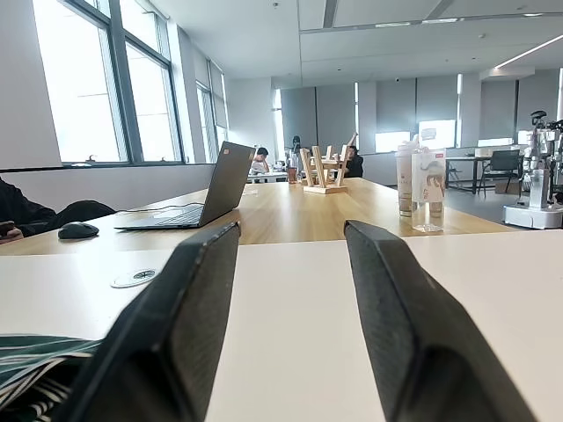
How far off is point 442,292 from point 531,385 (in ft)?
0.671

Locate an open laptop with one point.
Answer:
(215, 189)

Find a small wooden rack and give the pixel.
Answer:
[320, 172]

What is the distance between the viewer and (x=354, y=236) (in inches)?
3.50

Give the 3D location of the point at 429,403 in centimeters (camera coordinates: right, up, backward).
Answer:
(3.0, -3.8, -5.5)

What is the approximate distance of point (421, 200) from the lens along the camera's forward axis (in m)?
0.544

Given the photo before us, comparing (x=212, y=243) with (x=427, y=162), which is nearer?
(x=212, y=243)

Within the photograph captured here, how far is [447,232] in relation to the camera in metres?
0.547

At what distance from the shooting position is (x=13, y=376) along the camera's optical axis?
14.2 centimetres

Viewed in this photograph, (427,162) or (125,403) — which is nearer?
(125,403)

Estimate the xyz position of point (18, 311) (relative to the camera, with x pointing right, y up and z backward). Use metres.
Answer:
(-0.321, -0.108, -0.316)

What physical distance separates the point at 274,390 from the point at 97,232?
0.740 m

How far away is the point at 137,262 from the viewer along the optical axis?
18.14 inches

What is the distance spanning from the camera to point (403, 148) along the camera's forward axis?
64.0cm

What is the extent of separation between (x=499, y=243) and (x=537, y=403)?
341 mm

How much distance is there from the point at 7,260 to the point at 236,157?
1.914ft

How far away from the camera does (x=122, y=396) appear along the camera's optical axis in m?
0.051

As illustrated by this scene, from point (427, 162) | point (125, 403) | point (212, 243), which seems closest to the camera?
point (125, 403)

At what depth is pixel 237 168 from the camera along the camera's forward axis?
88.9 centimetres
